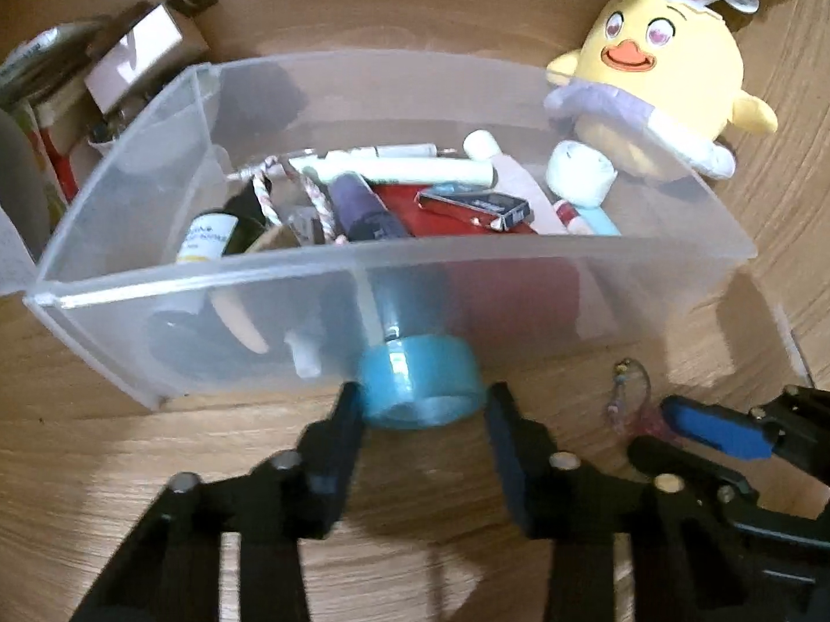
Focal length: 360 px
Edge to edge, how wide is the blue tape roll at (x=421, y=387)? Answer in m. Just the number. 0.037
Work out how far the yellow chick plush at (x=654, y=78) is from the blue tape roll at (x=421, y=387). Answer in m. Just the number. 0.251
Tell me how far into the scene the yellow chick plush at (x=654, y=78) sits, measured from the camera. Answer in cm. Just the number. 17.3
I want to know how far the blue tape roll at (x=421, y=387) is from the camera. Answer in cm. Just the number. 9.9
